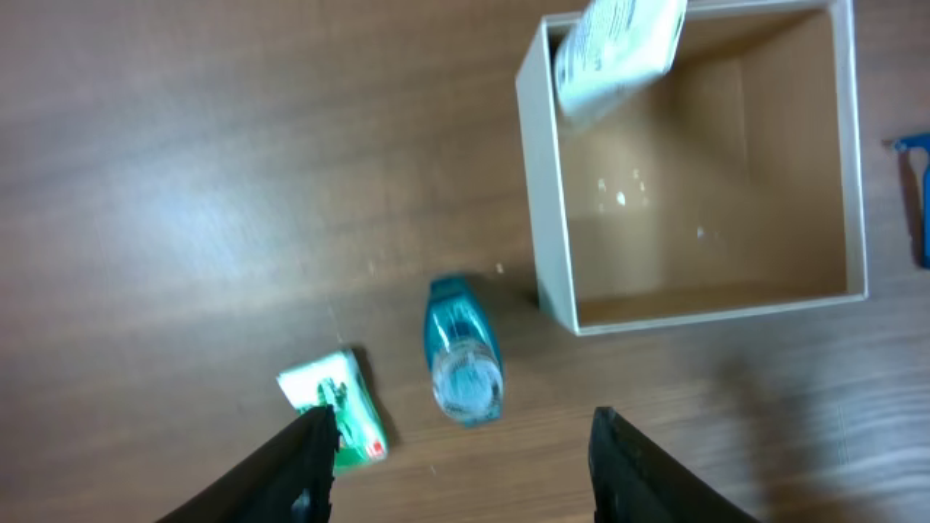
How far are the gripper fingertips from the green soap pack, in centimeters? 28.5 cm
From the wrist camera view, is the container at (695, 196) on the gripper's left side? (Y/N) N
fingertips to the container at (695, 196), forward component along the gripper's pointing direction only, in centimeters? 29.6 cm
